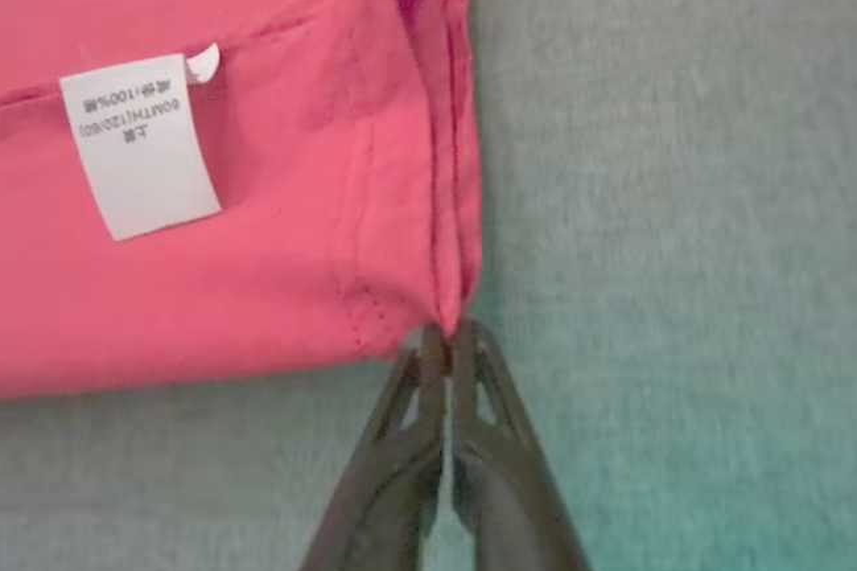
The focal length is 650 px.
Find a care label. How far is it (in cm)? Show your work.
Pixel: (126, 98)
Opposite edges: (137, 63), (174, 224)
Size in the image = √((174 − 137)² + (224 − 63)²) = 165 px
Real size ≈ 3.5 cm
Depth = focal length × real size / size in the image = 650 × 3.5 / 165 = 13.8 cm
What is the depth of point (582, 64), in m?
0.146
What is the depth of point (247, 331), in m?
0.132
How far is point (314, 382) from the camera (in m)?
0.131
